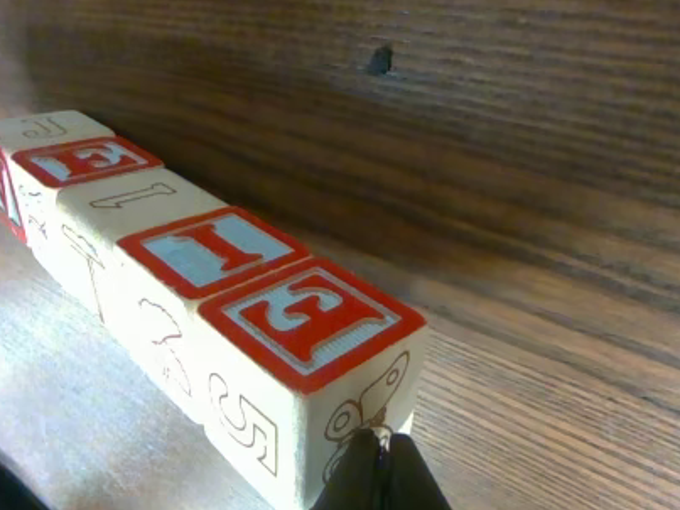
[request] What depth does the camera see point column 296, row 271 at?
[reply] From where the picture was taken, point column 296, row 271 is about 0.110 metres away.
[request] i need the depth for point column 618, row 392
[reply] The camera is separated from point column 618, row 392 by 0.099 metres.
[request] From this vantage point, how far off is point column 631, row 370?
[reply] The distance between the lens and point column 631, row 370 is 0.096 metres.
[request] is point column 373, row 443 closer than 0.19 metres to the camera
Reply YES or NO.
[reply] YES
[request] Quick one: depth of point column 257, row 461?
[reply] Point column 257, row 461 is at a depth of 0.096 metres.
